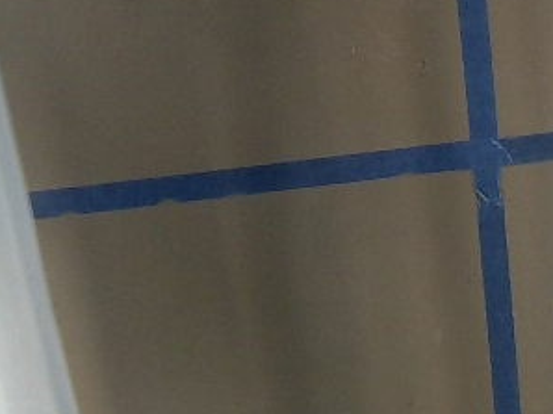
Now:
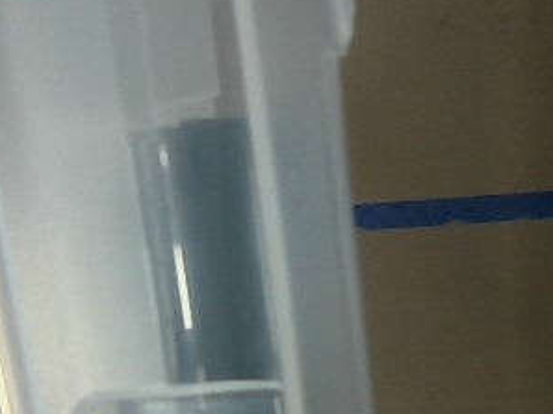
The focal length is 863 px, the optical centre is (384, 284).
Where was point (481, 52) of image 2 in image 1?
[174, 27]
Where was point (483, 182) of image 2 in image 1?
[192, 160]
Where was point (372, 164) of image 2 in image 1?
[76, 145]
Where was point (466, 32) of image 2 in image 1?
[156, 6]
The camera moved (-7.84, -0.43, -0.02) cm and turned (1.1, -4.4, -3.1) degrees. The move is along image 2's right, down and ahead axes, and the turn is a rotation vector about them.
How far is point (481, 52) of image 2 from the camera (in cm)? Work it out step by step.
In image 1: (174, 27)
Lens distortion: small
Corrected for the turn = (174, 27) rotated by (-1.1, 4.4, 3.1) degrees = (257, 40)
Parallax in x = 257 - 481 = -224 px
Pixels from centre = 257 - 384 = -127 px
Depth = (focal length * move right - pixels from centre * move ahead) / parallax = (863 * (-7.84) - (-127) * (-0.02)) / (-224) = (-6765.92 - 2.54) / (-224) = -6768.46 / (-224) = 30.2 cm
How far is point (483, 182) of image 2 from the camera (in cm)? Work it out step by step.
In image 1: (192, 160)
Lens distortion: small
Corrected for the turn = (192, 160) rotated by (-1.1, 4.4, 3.1) degrees = (267, 170)
Parallax in x = 267 - 483 = -216 px
Pixels from centre = 267 - 384 = -117 px
Depth = (focal length * move right - pixels from centre * move ahead) / parallax = (863 * (-7.84) - (-117) * (-0.02)) / (-216) = (-6765.92 - 2.34) / (-216) = -6768.26 / (-216) = 31.3 cm
